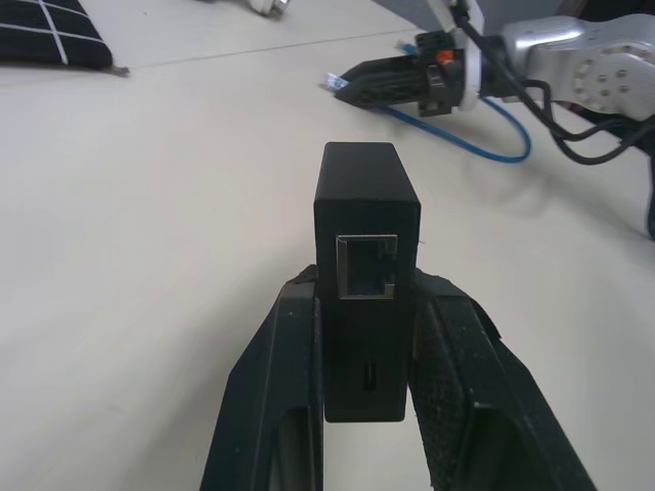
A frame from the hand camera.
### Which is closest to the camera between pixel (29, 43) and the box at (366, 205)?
The box at (366, 205).

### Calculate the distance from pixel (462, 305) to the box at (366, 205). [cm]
Around 2.5 cm.

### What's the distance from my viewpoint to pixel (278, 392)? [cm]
Around 6.1 cm.

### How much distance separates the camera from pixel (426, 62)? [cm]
Around 31.8 cm.

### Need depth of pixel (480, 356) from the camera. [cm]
Around 6.4 cm.

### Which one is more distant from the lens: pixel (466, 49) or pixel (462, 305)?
Pixel (466, 49).

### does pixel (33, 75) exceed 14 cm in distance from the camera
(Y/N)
Y.

